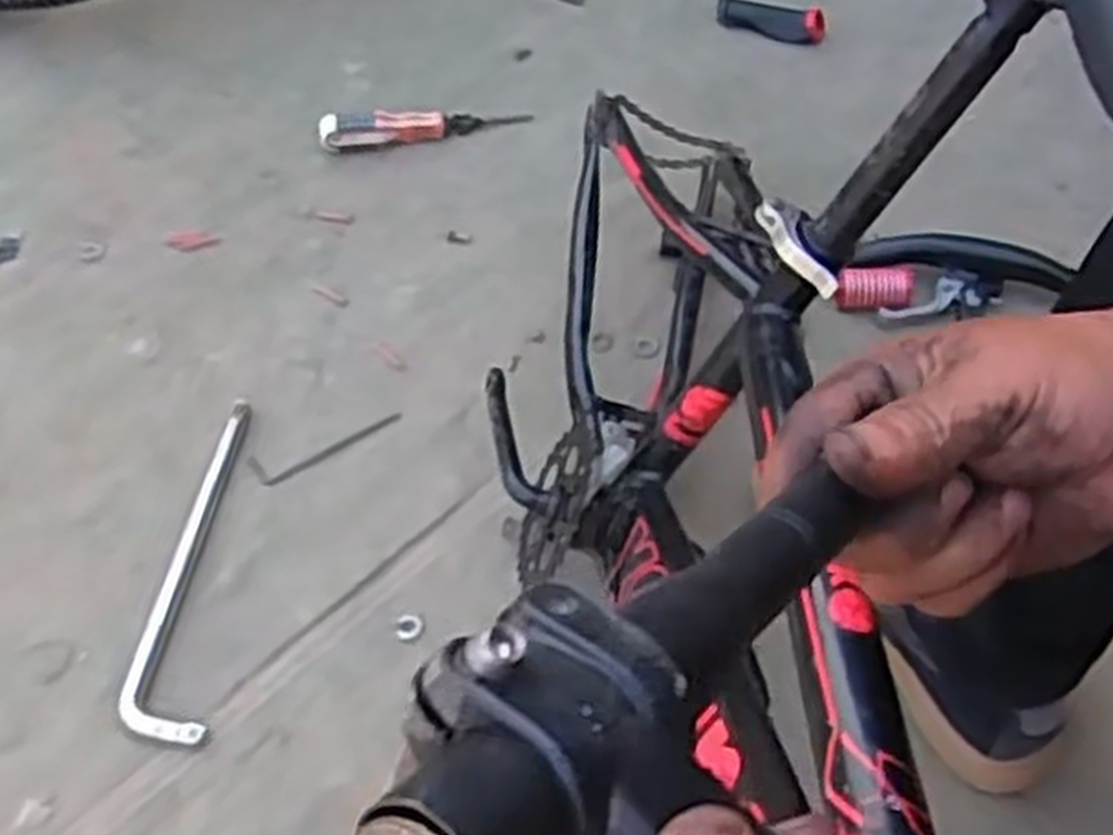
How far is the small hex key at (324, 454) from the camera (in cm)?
90.4
